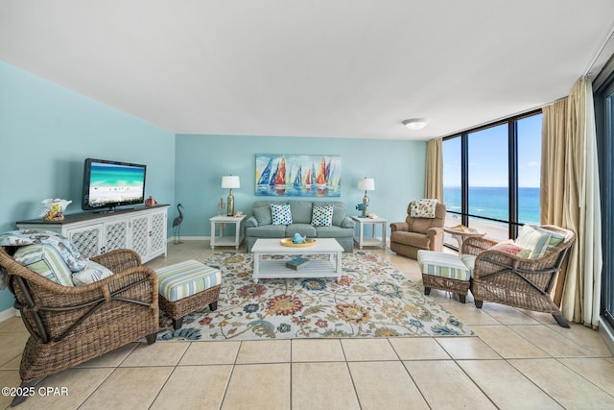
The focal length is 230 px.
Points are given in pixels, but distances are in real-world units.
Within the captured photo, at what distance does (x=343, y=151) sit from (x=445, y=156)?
2482 mm

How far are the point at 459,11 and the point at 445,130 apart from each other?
356 centimetres

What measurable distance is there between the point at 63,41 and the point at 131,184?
2.14 metres

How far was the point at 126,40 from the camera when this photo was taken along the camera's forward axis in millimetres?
1827

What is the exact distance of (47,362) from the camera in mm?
1418

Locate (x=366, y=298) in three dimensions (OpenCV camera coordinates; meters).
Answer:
(0.70, 1.08, 2.69)

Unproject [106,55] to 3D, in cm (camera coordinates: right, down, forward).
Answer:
(-178, -132, 205)

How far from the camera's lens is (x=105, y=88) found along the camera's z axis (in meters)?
2.78

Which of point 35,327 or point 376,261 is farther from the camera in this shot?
point 376,261

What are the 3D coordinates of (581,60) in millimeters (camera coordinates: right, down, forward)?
(2385, -1257, 2012)

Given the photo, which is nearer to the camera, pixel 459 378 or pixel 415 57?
pixel 459 378

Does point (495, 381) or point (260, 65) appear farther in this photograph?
point (260, 65)

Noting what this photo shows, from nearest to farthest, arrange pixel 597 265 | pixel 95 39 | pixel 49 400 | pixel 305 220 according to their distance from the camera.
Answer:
pixel 49 400, pixel 95 39, pixel 597 265, pixel 305 220

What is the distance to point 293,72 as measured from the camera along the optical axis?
2.32m

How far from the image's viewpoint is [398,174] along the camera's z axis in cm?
574

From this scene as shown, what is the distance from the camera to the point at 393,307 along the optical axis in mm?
2477

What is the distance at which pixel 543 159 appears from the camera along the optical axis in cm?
298

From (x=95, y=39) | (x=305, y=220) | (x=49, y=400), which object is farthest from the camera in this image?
(x=305, y=220)

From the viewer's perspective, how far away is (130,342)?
177 centimetres

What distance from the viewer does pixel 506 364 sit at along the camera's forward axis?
1698 millimetres

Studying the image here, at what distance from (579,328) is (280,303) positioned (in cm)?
286

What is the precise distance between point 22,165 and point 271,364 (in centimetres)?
312

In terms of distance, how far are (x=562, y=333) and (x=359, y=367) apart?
197 centimetres
